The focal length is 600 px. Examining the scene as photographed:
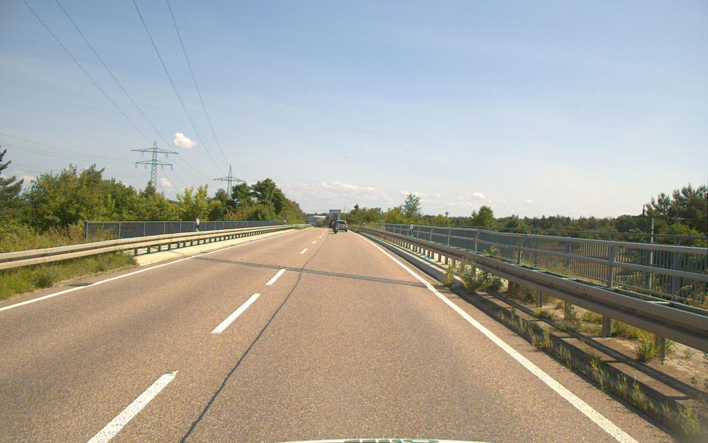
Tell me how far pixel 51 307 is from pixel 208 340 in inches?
171

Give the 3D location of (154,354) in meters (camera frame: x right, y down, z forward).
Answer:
(-2.40, 1.52, 6.96)

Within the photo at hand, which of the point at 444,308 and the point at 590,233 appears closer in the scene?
the point at 444,308

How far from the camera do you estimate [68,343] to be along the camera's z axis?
7.53m

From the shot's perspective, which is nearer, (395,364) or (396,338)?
(395,364)

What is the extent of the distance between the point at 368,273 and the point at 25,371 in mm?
11988

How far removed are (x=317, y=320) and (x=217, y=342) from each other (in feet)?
6.84

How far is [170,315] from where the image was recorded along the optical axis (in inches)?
386

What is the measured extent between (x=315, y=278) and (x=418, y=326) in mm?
7173

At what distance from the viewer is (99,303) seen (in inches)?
428

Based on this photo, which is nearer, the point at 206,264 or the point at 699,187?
the point at 206,264

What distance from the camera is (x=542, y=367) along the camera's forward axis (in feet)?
21.3

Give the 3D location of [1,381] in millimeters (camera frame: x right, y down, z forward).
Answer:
(-3479, 1514, 5778)

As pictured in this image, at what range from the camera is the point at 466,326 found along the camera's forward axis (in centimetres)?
904

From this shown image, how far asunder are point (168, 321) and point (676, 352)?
7013mm

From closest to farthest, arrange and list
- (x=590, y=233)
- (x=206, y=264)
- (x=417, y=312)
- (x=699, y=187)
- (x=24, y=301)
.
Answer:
(x=417, y=312)
(x=24, y=301)
(x=590, y=233)
(x=206, y=264)
(x=699, y=187)

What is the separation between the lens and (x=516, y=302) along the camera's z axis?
1126 cm

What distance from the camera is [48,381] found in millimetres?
5836

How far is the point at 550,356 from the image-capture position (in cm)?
707

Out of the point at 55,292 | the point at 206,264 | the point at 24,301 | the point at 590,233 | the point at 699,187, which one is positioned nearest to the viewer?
the point at 24,301

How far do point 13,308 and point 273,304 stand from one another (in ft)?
14.5

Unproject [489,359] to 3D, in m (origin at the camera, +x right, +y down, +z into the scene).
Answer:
(1.50, 1.56, 6.91)

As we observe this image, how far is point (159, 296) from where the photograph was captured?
12038mm
